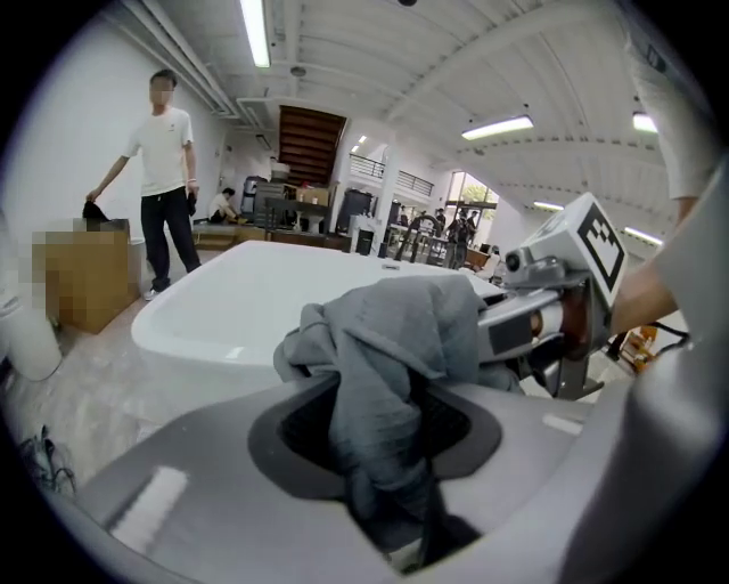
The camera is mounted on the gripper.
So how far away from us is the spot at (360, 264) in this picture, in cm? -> 75.1 centimetres
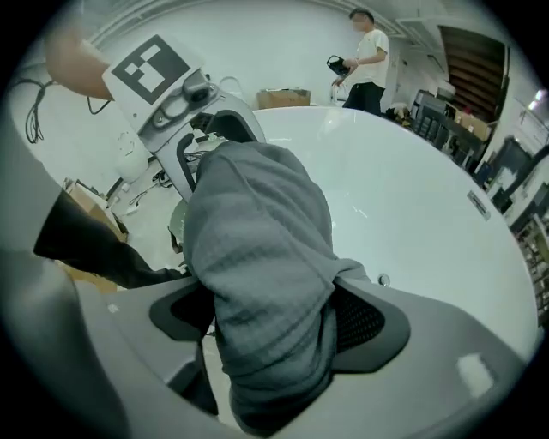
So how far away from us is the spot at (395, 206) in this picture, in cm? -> 45.7 centimetres
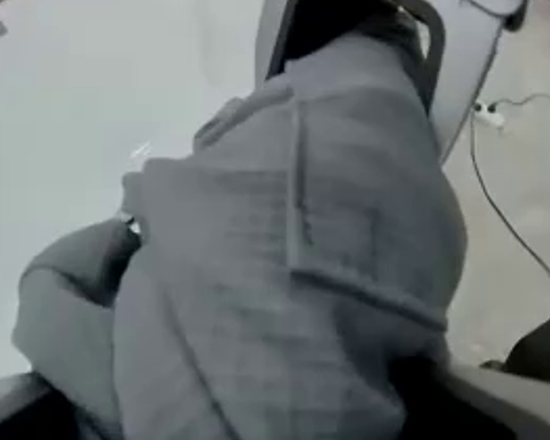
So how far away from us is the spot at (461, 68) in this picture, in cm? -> 11.5 centimetres
